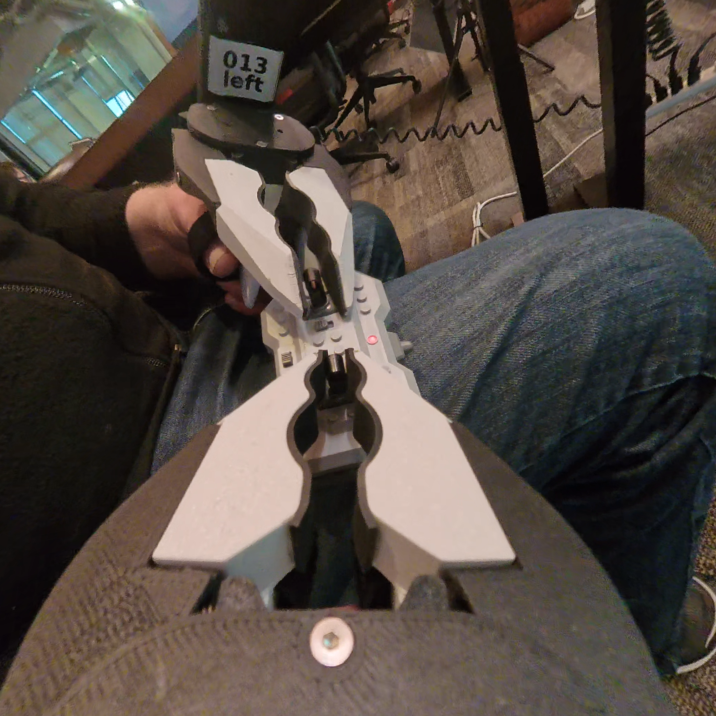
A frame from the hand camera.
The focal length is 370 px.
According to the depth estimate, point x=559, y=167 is 1348 mm from the camera.
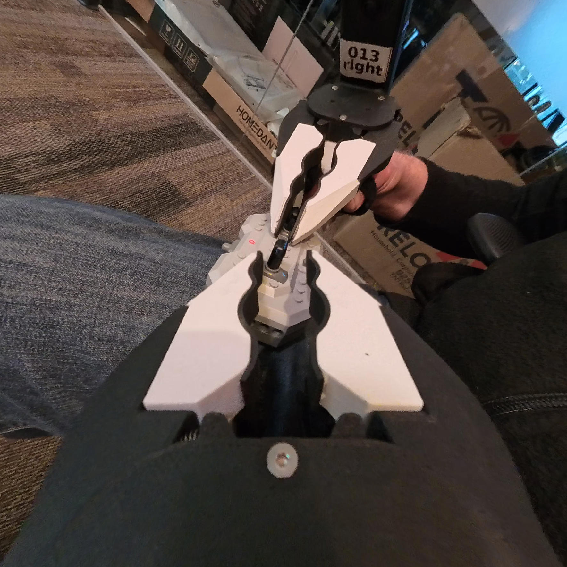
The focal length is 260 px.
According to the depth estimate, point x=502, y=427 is 116 mm from the camera.
